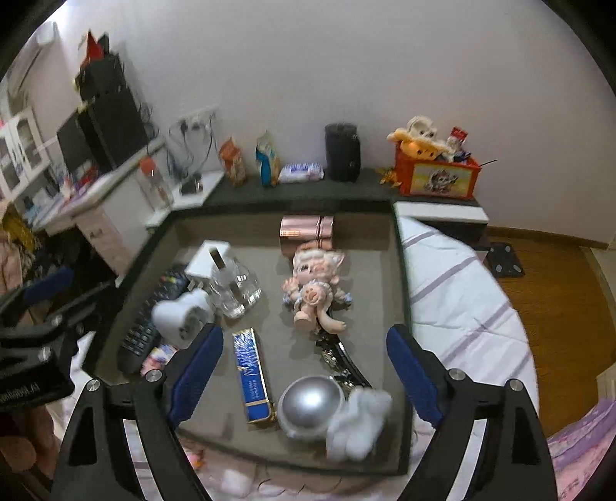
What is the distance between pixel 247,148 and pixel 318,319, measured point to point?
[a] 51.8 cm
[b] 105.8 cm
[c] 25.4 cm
b
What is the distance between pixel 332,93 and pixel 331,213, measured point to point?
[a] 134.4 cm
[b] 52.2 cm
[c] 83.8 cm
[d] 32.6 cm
c
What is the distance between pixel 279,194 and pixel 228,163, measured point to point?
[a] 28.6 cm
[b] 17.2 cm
a
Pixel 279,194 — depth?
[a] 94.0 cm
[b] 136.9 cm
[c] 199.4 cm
a
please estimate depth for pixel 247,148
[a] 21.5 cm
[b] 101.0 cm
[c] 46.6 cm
b
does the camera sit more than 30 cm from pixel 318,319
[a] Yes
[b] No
b
